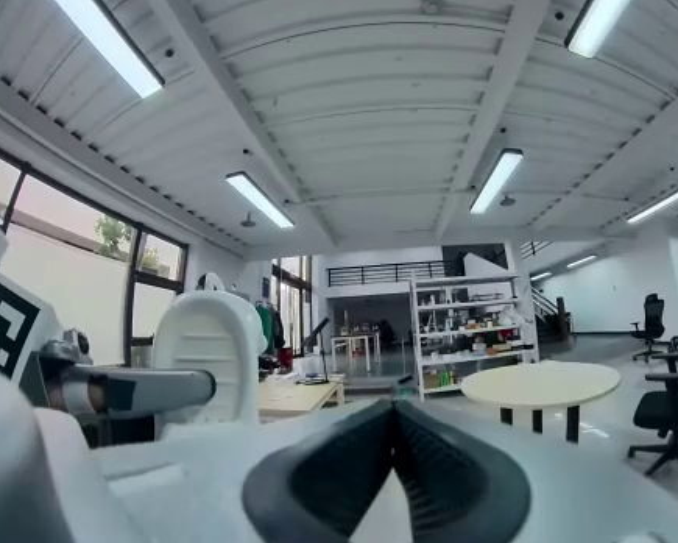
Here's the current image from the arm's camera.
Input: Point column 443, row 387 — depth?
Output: ~9.8 ft
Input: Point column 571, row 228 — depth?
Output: ~11.0 ft
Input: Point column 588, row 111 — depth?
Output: ~3.7 ft
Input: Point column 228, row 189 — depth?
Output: ~9.5 ft
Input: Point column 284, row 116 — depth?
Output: ~6.1 ft
